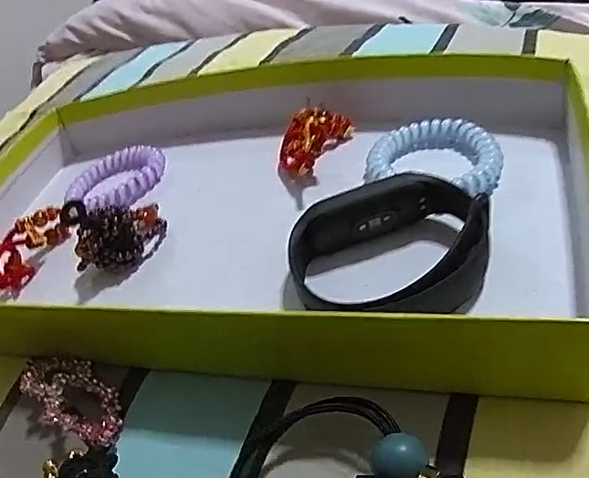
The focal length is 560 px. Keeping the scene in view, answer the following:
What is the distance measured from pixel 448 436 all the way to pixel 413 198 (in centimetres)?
8.2

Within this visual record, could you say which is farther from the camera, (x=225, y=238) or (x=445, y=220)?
(x=225, y=238)

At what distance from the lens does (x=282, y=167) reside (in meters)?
0.243

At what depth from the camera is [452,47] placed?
312 millimetres

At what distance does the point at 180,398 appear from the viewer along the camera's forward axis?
0.536 feet

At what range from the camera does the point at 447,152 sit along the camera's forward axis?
0.225 metres

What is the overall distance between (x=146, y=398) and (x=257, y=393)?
37mm

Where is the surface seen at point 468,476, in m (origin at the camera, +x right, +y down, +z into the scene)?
(0.041, 0.057, 0.122)

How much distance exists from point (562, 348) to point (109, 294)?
0.531 feet

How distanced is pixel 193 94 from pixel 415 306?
0.181 m

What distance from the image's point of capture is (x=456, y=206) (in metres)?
0.182

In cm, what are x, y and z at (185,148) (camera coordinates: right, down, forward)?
(-5.6, -4.7, 28.1)

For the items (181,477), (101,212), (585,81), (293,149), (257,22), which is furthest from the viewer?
(257,22)

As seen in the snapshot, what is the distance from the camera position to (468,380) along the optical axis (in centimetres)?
13.4

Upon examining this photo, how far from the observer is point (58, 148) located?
0.314 meters

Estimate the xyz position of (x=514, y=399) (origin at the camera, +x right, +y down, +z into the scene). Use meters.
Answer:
(0.057, 0.041, 0.135)

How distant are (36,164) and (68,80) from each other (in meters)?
0.188

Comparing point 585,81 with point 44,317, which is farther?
point 585,81

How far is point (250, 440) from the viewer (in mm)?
146

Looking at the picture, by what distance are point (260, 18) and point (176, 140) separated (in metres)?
0.346

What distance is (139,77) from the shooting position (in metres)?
0.393

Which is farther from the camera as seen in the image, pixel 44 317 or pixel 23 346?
pixel 23 346

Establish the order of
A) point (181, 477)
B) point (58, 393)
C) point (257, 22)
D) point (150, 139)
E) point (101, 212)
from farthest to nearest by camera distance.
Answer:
point (257, 22)
point (150, 139)
point (101, 212)
point (58, 393)
point (181, 477)
